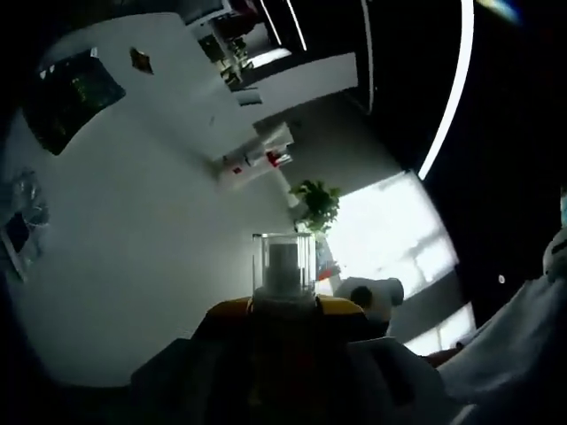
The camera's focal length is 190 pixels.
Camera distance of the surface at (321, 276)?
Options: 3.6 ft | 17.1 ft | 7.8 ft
3.6 ft
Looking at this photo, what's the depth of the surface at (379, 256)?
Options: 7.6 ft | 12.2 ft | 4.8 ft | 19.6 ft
7.6 ft
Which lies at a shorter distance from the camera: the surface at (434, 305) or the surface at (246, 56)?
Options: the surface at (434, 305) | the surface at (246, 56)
the surface at (434, 305)
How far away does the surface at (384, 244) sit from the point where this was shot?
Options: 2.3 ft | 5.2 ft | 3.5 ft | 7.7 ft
7.7 ft
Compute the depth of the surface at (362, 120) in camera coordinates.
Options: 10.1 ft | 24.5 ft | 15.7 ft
10.1 ft
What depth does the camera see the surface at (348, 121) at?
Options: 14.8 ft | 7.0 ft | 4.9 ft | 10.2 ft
10.2 ft
